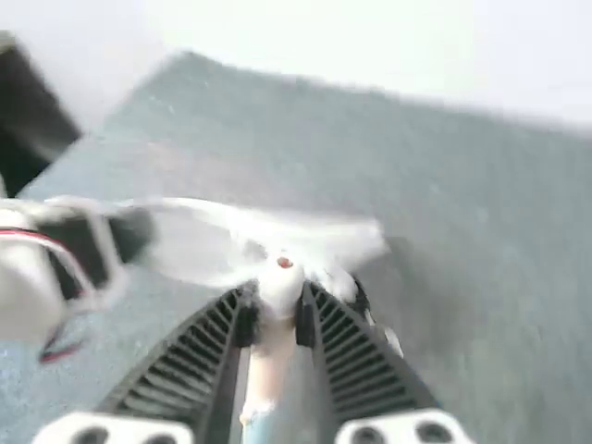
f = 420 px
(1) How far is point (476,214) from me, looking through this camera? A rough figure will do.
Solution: Roughly 18 inches
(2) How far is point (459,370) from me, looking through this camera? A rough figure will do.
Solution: Roughly 13 inches
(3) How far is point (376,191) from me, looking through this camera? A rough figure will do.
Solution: Roughly 20 inches
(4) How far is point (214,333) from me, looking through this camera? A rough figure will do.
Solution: Roughly 4 inches
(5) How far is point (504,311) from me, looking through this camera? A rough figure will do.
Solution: Roughly 15 inches
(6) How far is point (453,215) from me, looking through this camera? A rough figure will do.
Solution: Roughly 18 inches
